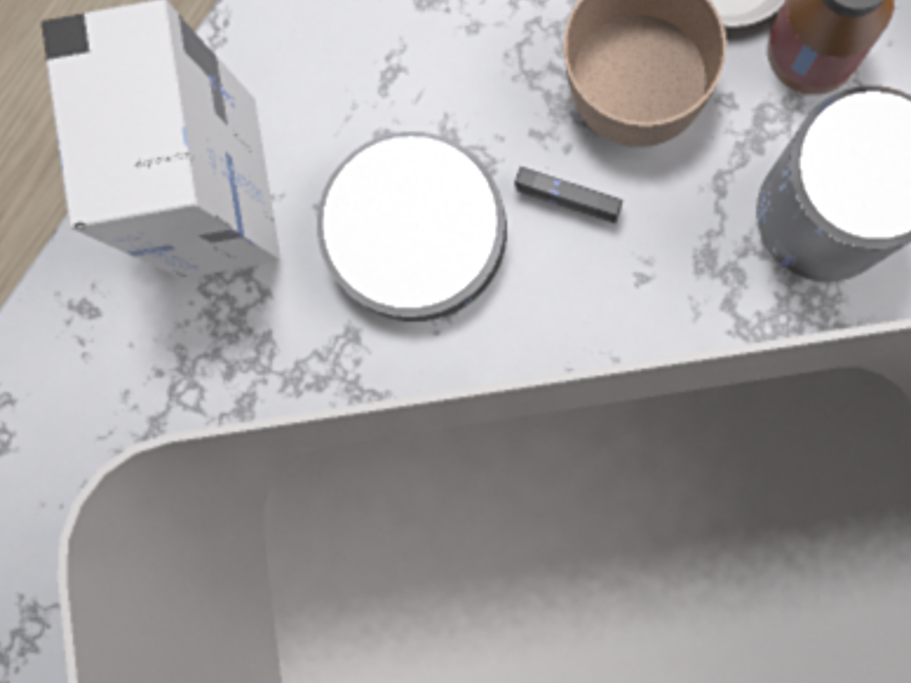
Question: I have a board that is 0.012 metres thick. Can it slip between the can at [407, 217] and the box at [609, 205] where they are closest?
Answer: no

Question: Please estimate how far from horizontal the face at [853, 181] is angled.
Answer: roughly 0 degrees

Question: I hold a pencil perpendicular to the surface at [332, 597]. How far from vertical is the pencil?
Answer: roughly 0 degrees

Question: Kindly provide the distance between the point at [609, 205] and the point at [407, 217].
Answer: roughly 0.092 metres

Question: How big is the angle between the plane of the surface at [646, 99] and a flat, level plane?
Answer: roughly 0 degrees

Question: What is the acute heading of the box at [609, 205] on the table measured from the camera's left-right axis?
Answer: roughly 19 degrees

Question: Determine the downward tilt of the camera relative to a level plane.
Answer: roughly 84 degrees

